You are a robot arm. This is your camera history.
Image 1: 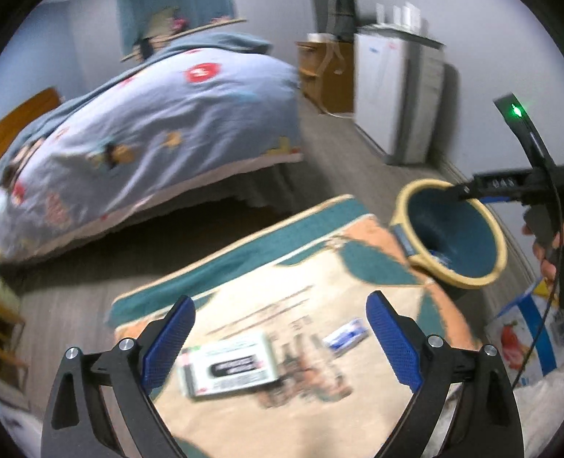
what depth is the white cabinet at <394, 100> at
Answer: 67.4 cm
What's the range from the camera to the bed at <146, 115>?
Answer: 39.1 cm
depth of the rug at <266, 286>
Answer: 32.7 cm
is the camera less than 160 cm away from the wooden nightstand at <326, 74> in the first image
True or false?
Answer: true
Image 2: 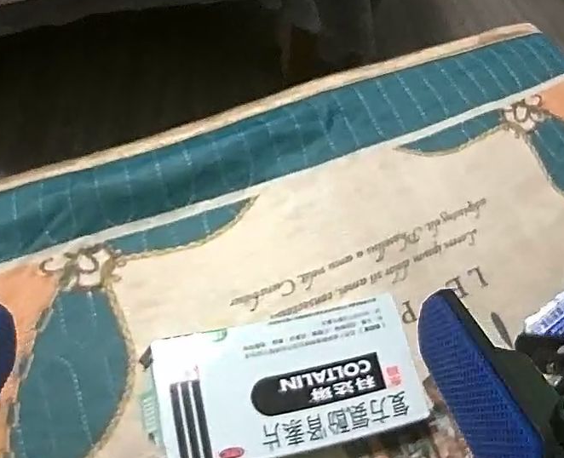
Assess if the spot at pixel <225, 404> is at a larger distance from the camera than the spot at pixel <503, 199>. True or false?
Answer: false
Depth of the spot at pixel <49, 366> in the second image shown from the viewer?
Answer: 25.7 cm
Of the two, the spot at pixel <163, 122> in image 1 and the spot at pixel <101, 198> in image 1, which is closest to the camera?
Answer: the spot at pixel <163, 122> in image 1
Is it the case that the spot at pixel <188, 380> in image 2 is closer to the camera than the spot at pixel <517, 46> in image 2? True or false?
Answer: true
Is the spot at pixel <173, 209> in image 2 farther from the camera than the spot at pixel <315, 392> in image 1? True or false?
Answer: true
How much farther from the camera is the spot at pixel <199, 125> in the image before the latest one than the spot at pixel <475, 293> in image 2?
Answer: 11.0 cm
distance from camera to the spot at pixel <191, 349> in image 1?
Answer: 25.2 cm
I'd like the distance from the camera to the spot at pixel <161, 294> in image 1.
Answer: 32.0 cm
